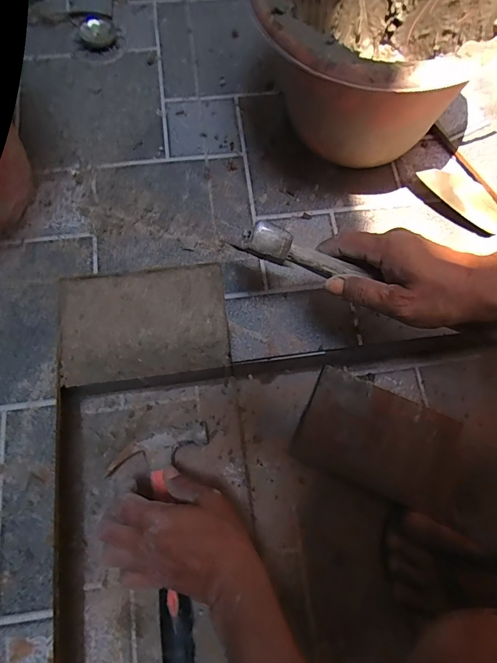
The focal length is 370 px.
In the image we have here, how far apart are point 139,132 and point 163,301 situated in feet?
0.815

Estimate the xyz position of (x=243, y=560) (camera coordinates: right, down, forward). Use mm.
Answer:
(-5, 203, 331)

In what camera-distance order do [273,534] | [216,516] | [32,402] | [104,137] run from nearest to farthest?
[216,516]
[32,402]
[273,534]
[104,137]

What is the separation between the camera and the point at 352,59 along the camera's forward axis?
1.023 ft

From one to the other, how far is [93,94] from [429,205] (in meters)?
0.488

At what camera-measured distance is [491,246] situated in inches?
18.70

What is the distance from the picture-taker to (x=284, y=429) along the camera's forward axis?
1.615 ft

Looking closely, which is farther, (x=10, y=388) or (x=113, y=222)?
(x=113, y=222)

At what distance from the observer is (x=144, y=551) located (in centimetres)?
34.5

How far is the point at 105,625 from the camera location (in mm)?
423

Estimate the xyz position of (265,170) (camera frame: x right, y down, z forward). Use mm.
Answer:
(23, -213, 493)

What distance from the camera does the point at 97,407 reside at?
1.604 feet

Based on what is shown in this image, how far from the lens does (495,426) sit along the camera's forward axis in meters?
0.506

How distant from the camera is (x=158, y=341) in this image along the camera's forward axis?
1.462ft

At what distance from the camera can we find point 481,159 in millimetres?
496

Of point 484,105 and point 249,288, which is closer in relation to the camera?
point 249,288

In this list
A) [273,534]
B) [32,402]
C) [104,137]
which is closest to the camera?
[32,402]

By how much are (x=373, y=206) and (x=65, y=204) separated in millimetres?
400

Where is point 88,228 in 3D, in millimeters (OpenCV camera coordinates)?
(-202, -130, 471)

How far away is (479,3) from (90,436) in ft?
2.244

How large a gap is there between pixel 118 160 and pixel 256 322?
11.59 inches

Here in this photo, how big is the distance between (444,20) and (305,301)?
390 mm

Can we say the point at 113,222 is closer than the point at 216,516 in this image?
No
